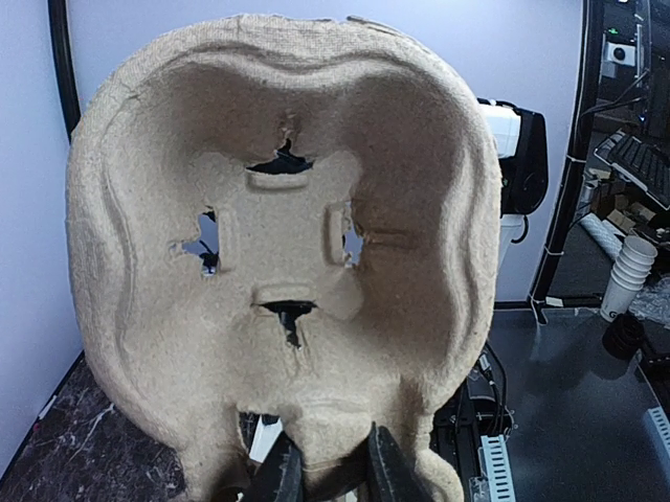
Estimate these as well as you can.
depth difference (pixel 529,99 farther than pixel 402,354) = 43 centimeters
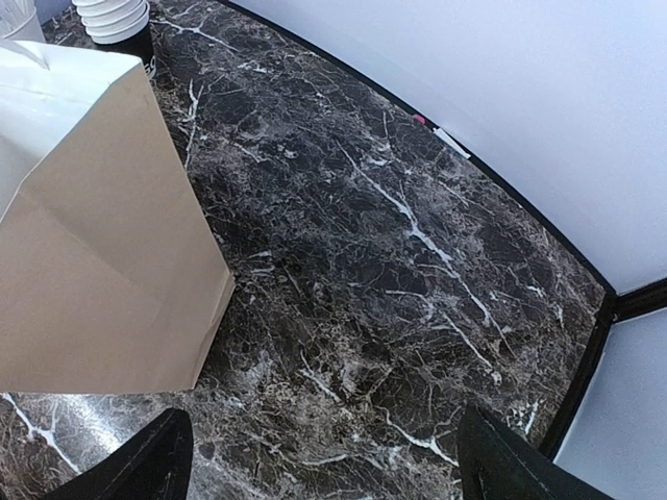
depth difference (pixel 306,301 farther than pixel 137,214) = 22 centimeters
